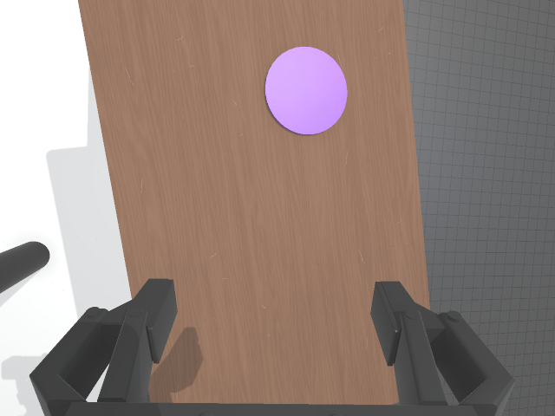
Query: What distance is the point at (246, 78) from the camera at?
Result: about 40.0 centimetres
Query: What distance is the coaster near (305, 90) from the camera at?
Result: about 41.3 centimetres
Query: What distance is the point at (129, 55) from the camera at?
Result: about 37.1 centimetres
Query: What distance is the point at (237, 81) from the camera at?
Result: about 39.8 centimetres
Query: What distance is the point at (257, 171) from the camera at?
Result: about 41.1 centimetres
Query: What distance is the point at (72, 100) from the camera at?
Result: about 112.6 centimetres
